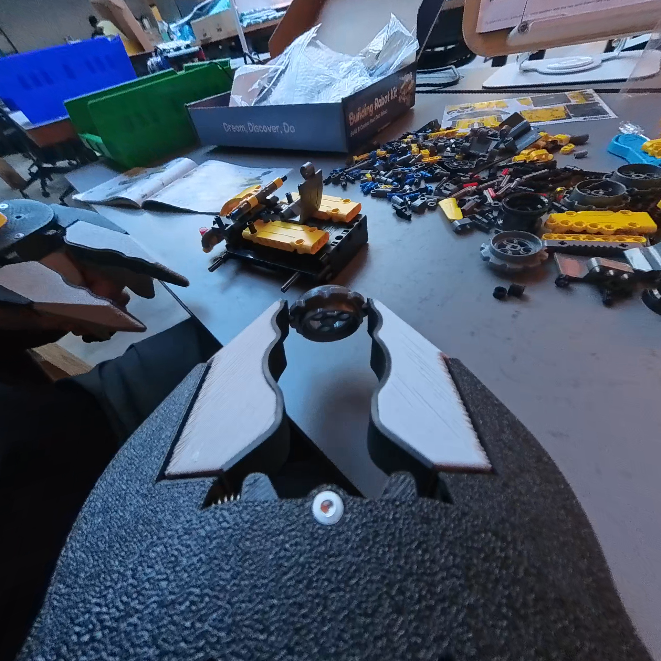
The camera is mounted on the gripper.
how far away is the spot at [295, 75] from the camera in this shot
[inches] 16.4 inches.
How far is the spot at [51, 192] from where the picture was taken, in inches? 121.2 inches.
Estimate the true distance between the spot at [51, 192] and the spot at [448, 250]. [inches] 178.2 inches.
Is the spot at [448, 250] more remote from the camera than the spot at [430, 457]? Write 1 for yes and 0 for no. 1
